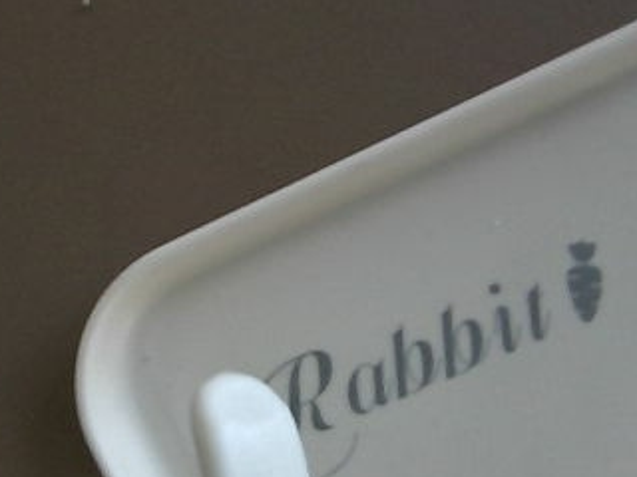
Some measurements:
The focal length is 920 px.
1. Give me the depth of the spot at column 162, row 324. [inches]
about 8.2 inches
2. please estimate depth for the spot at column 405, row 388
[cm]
about 20.7 centimeters
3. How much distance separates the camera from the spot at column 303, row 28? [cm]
about 20.3 centimeters
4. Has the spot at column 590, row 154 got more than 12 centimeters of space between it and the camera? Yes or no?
yes
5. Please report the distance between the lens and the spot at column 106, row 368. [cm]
about 20.4 centimeters
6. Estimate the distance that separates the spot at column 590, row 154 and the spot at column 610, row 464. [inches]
about 2.6 inches
